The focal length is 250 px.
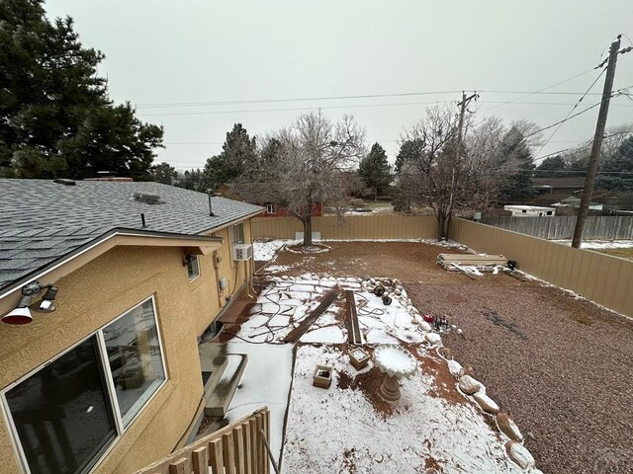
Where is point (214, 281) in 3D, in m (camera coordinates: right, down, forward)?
(-2.47, 1.09, 5.93)

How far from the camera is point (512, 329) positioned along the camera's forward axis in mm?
5918

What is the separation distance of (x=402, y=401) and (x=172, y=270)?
3.93 metres

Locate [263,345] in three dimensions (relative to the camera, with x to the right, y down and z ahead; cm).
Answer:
(-113, 232, 525)

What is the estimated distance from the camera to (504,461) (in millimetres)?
3055

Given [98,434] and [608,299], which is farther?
[608,299]

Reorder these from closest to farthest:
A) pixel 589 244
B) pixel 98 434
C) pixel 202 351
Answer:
1. pixel 98 434
2. pixel 202 351
3. pixel 589 244

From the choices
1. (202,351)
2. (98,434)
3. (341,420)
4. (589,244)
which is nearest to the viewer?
(98,434)

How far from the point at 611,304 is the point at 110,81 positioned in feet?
75.4

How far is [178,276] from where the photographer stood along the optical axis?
3143mm

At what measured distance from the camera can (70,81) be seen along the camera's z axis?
37.0ft

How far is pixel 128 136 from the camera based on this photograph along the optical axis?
12.4 metres

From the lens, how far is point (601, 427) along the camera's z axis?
3514 mm

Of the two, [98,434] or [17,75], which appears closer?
[98,434]

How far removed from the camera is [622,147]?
90.1ft

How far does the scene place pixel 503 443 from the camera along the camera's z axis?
326 cm

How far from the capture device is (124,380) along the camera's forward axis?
229 centimetres

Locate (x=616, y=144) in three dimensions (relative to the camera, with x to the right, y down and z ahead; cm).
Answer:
(3713, -1144, 3036)

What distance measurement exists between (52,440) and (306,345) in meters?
4.03

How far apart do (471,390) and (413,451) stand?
5.20ft

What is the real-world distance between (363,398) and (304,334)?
6.69 feet

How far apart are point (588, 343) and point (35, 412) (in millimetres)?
8712

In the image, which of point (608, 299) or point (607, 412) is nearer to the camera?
point (607, 412)
